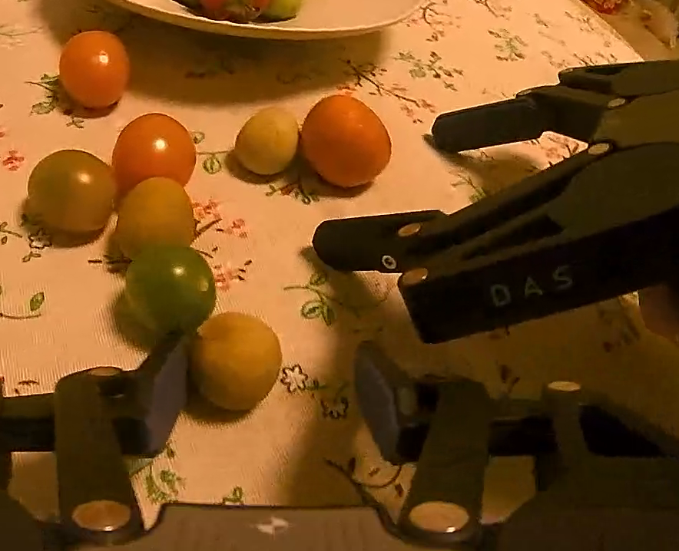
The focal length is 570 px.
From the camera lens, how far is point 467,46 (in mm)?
342

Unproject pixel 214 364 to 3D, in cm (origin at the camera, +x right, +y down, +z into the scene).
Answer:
(-3.2, 2.4, 14.5)

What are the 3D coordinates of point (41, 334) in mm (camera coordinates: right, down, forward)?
(-89, 20, 155)

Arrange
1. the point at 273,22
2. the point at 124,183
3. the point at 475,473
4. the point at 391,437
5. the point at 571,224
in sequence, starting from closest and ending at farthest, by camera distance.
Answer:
1. the point at 475,473
2. the point at 391,437
3. the point at 571,224
4. the point at 124,183
5. the point at 273,22

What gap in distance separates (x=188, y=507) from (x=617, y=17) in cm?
213.2

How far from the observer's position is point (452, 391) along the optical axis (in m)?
0.101

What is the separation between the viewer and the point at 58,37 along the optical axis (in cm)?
24.4

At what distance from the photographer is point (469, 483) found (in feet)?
0.236

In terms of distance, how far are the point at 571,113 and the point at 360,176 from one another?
3.51 inches

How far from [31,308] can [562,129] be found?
0.683 ft

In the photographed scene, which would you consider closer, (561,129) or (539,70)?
(561,129)

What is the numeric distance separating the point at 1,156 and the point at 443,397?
0.189 m

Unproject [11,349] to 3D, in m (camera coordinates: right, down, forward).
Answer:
(-0.096, 0.024, 0.149)

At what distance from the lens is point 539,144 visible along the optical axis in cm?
28.6

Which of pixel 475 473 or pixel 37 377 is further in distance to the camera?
pixel 37 377

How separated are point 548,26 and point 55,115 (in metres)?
0.382

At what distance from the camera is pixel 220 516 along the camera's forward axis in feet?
0.207

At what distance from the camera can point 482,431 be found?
8.6 centimetres

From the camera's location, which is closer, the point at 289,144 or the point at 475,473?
the point at 475,473

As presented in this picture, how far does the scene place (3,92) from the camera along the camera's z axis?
21.3 centimetres

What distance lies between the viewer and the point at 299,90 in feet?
0.856

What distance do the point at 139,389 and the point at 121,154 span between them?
11.0 cm

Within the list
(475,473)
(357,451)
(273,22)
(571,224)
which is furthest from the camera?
(273,22)
